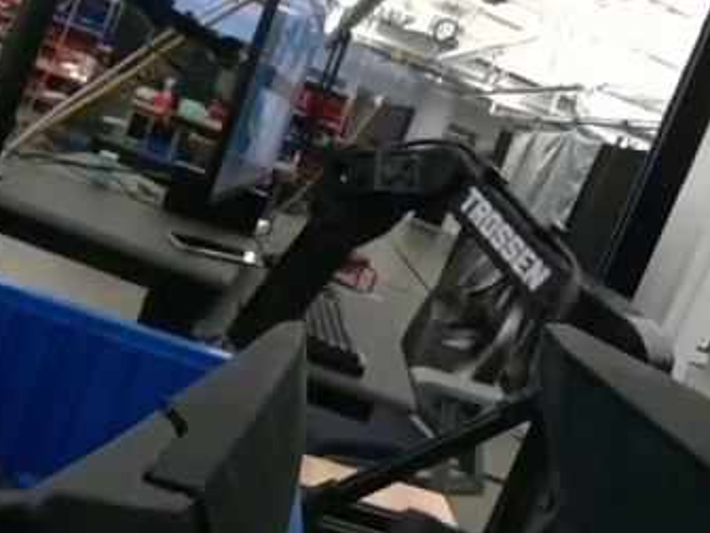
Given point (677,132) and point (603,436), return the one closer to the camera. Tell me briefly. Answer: The nearer one is point (603,436).
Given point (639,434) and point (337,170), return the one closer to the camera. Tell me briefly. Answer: The nearer one is point (639,434).
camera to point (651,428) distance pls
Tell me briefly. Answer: 7.3 cm from the camera.
